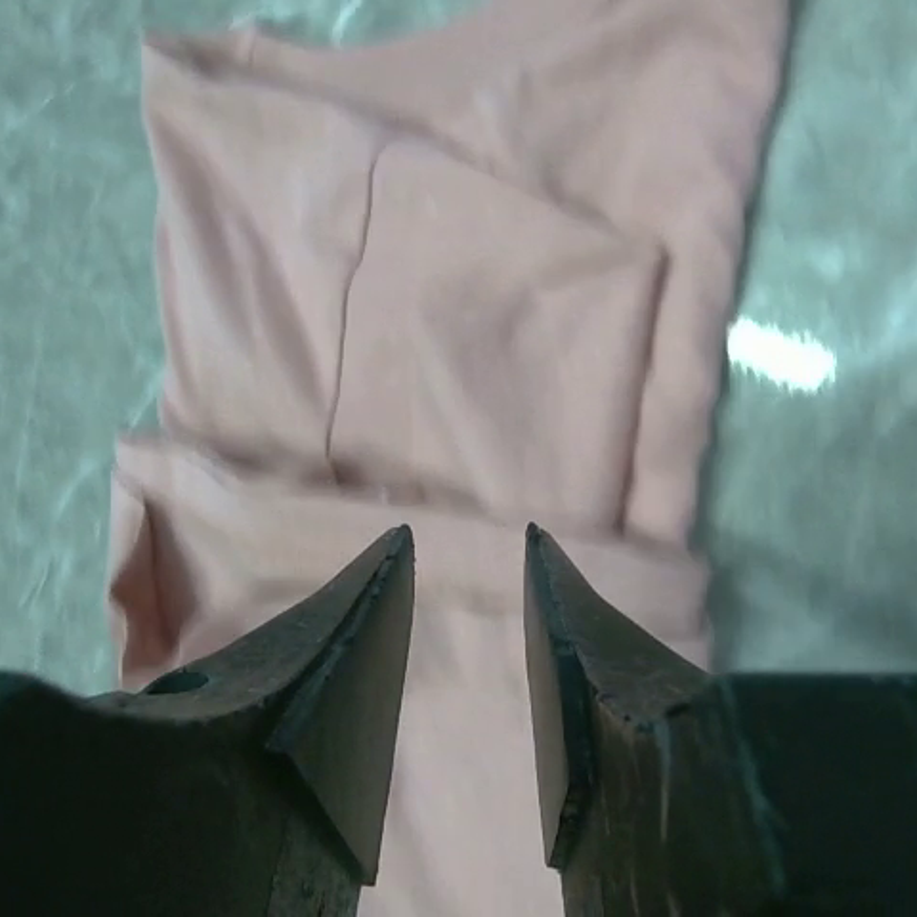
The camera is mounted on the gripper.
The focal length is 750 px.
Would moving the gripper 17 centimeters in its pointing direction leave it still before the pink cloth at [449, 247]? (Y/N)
N
